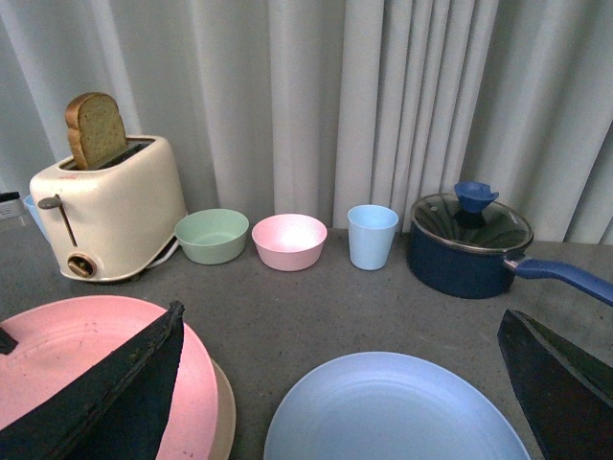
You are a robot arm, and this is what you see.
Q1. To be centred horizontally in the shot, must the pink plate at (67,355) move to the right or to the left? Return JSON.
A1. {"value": "right"}

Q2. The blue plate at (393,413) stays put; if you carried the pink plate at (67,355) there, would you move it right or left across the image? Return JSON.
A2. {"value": "right"}

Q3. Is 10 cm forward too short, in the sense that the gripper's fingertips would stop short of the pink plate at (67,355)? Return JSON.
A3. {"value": true}

